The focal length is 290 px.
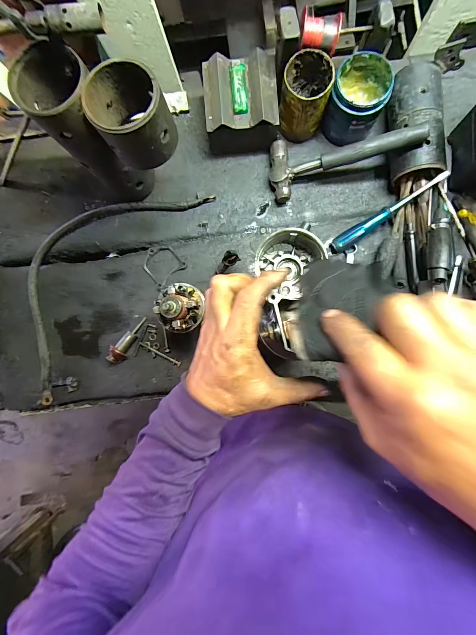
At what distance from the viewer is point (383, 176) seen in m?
0.50

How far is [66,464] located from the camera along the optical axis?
1.38m

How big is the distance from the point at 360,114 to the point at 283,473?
1.689 ft

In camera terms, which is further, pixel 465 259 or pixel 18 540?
pixel 18 540

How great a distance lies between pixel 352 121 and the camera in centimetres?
45.8

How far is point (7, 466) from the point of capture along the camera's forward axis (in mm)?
1509

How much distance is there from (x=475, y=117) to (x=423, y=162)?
0.11 meters

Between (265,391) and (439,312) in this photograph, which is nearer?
(439,312)

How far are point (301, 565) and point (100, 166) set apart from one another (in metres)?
0.52

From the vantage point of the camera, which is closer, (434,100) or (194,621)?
(194,621)

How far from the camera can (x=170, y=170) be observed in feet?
1.78

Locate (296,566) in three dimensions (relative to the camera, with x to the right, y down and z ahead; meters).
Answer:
(0.039, 0.163, 0.196)

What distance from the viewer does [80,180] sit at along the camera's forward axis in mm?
558

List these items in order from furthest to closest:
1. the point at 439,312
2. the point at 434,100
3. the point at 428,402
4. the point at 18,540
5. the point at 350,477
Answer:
the point at 18,540, the point at 434,100, the point at 350,477, the point at 439,312, the point at 428,402

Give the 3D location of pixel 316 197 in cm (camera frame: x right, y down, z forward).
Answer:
(14.5, -22.2, 51.6)

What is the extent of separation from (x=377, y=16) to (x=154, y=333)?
0.59 meters

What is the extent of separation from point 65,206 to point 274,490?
24.63 inches

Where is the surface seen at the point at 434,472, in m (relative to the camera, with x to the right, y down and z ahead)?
(0.100, 0.078, 0.148)

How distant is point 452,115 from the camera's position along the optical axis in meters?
0.50

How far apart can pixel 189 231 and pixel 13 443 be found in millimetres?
1580

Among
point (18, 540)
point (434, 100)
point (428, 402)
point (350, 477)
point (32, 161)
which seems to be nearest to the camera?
point (428, 402)

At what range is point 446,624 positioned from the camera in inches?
6.50

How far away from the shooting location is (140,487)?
0.29 metres
